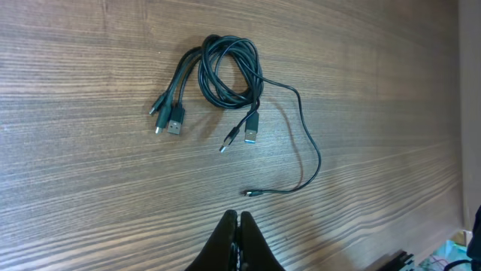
- left or right of the jaws: the small connector near column 176, row 120
- I'm going with left.
- What's the distance from my viewpoint to the small connector near column 176, row 120?
- Estimated at 25 centimetres.
